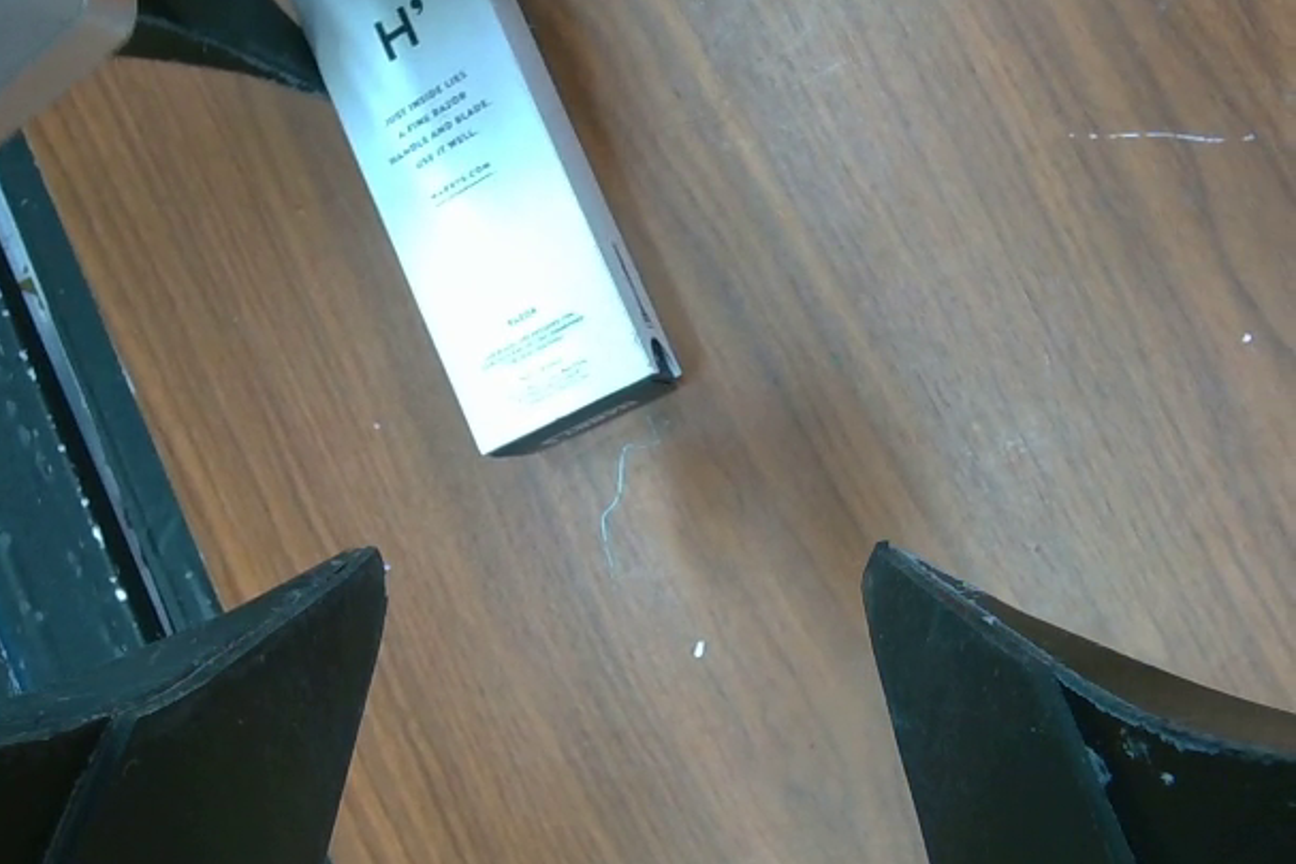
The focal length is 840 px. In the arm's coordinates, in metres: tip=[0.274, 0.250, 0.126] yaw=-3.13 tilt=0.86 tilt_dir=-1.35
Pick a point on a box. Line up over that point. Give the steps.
Box: at (543, 327)
Where the gripper would land: (712, 505)
Gap right in the picture ≈ -0.042 m
Gap up in the picture ≈ 0.052 m
Picture right, in the arm's axes = (cos(yaw), sin(yaw)) = (cos(-3.13), sin(-3.13)) = (-1.000, -0.012)
Picture up, in the arm's axes = (-sin(yaw), cos(yaw)) = (0.012, -1.000)
Move = gap right × picture right + gap up × picture up = -0.042 × (-1.000, -0.012) + 0.052 × (0.012, -1.000) = (0.043, -0.051) m
Target = tip + move = (0.274, 0.250) + (0.043, -0.051) = (0.317, 0.199) m
Distance to move = √(0.043² + (-0.051)²) = 0.067 m
Already lined up (within 0.02 m)? 0.067 ≥ 0.02, so no
